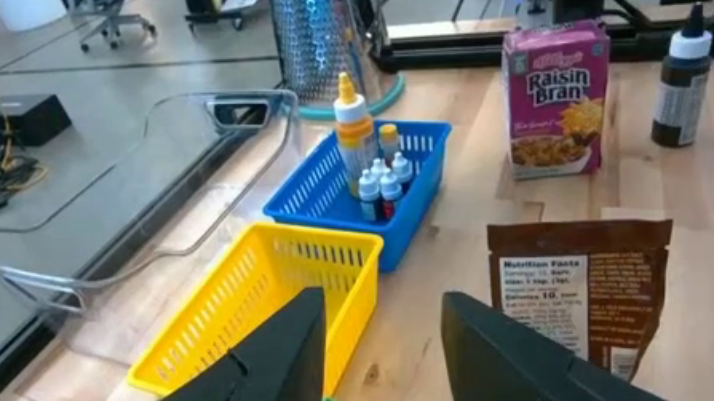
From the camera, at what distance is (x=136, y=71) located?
11.575ft

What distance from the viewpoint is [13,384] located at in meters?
0.384

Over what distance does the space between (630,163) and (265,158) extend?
1.212ft

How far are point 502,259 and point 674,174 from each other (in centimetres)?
27.0

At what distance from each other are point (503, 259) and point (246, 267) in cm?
19.7

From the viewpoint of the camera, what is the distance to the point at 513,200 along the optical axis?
0.451 metres

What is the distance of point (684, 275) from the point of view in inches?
13.92

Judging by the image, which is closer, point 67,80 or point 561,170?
point 561,170

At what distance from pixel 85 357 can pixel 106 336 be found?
0.85 inches

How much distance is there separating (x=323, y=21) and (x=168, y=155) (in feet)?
0.751

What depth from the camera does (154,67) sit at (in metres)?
3.508

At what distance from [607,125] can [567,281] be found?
12.74 inches

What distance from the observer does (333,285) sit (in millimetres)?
390

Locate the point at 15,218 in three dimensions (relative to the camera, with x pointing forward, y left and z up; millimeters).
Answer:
(2231, 1525, -78)

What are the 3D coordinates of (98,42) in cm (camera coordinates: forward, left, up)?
(421.6, 213.7, 130.4)

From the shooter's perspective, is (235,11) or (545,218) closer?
(545,218)

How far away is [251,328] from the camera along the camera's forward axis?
0.380m

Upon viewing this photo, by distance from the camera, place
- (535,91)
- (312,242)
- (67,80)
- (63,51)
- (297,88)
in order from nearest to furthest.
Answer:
(312,242) → (535,91) → (297,88) → (67,80) → (63,51)

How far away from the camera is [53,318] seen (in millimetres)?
405

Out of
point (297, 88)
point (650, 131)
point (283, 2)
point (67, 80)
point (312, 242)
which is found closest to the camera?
point (312, 242)

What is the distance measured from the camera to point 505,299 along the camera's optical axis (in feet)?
0.853

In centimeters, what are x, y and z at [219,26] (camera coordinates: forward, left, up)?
(394.7, 104.9, 132.4)

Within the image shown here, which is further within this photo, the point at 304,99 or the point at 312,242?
the point at 304,99
